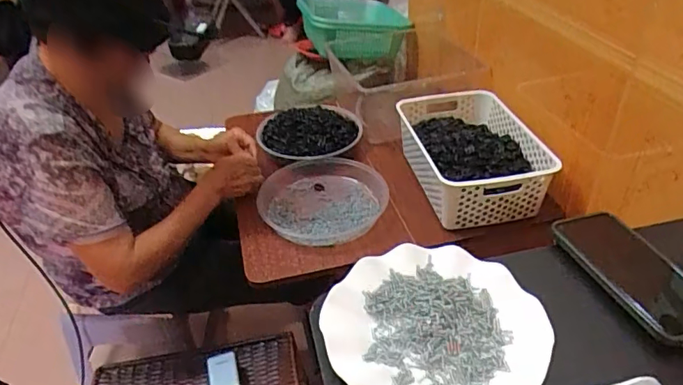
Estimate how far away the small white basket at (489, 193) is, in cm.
94.4
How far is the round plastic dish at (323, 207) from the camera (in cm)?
92.5
